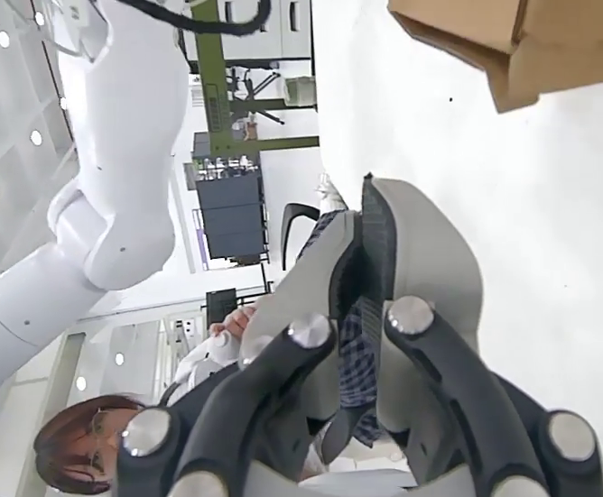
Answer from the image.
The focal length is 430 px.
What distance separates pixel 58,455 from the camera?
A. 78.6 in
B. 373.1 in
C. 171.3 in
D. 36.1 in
D
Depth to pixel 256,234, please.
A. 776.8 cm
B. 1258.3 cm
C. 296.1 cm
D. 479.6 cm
D
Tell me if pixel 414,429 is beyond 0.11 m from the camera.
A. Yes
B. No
B
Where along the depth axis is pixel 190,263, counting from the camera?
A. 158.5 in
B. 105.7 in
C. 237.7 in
C
